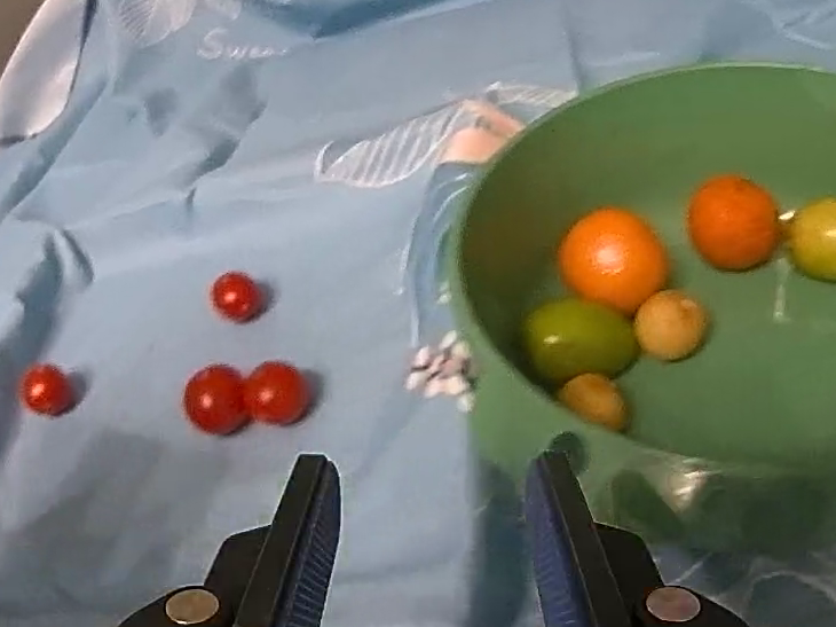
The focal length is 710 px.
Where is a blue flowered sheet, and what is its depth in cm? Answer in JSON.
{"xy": [285, 112], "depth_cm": 50.9}
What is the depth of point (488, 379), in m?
0.189
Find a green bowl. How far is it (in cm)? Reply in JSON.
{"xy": [820, 402], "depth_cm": 23.2}
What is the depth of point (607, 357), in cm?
25.3
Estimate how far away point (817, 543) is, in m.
0.172
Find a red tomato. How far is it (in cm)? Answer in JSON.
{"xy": [215, 392], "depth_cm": 29.2}
